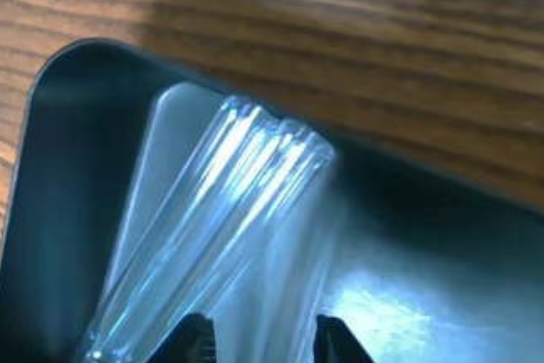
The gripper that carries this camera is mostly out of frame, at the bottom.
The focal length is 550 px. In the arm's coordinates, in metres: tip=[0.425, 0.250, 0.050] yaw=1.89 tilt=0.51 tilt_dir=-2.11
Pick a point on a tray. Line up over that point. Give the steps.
Tray: at (20, 294)
Going straight down, the gripper lands at: (338, 264)
Offset right in the picture ≈ -0.085 m
Offset up in the picture ≈ -0.011 m
Picture right, in the arm's axes = (cos(yaw), sin(yaw)) = (cos(1.89), sin(1.89)) = (-0.314, 0.949)
Picture up, in the arm's axes = (-sin(yaw), cos(yaw)) = (-0.949, -0.314)
Move = offset right × picture right + offset up × picture up = -0.085 × (-0.314, 0.949) + (-0.011) × (-0.949, -0.314) = (0.037, -0.077) m
Target = tip + move = (0.425, 0.250) + (0.037, -0.077) = (0.462, 0.173) m
Length of the move = √(0.037² + (-0.077)²) = 0.085 m
Already lined up (within 0.02 m)? 0.085 ≥ 0.02, so no
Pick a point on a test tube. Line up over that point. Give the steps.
Test tube: at (281, 294)
Going straight down, the gripper lands at: (338, 264)
Offset right in the picture ≈ -0.016 m
Offset up in the picture ≈ -0.011 m
Picture right, in the arm's axes = (cos(yaw), sin(yaw)) = (cos(1.89), sin(1.89)) = (-0.314, 0.949)
Picture up, in the arm's axes = (-sin(yaw), cos(yaw)) = (-0.949, -0.314)
Move = offset right × picture right + offset up × picture up = -0.016 × (-0.314, 0.949) + (-0.011) × (-0.949, -0.314) = (0.015, -0.012) m
Target = tip + move = (0.425, 0.250) + (0.015, -0.012) = (0.440, 0.238) m
Length of the move = √(0.015² + (-0.012)²) = 0.019 m
Already lined up (within 0.02 m)? 0.019 < 0.02, so yes
